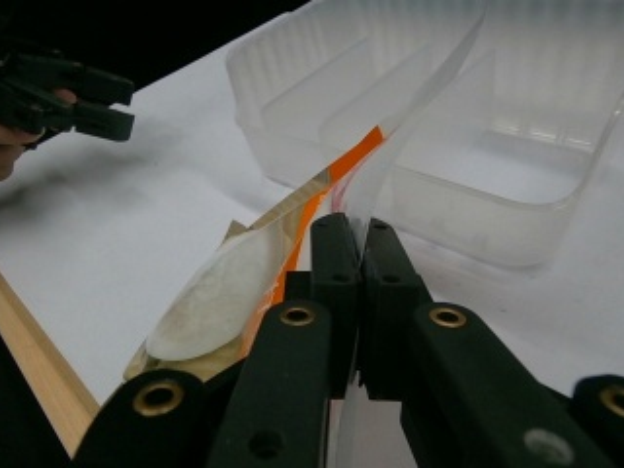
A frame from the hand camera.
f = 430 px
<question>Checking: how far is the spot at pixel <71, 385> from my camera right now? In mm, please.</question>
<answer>228 millimeters</answer>
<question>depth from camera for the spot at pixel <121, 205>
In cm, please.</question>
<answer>34.2 centimeters</answer>
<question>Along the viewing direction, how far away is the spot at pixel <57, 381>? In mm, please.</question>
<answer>232 millimeters</answer>
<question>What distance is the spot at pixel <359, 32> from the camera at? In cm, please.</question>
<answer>34.4 centimeters</answer>
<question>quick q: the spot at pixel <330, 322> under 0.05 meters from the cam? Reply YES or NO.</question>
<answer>NO</answer>
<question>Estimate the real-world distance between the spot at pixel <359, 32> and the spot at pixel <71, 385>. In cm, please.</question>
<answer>32.1 centimeters</answer>
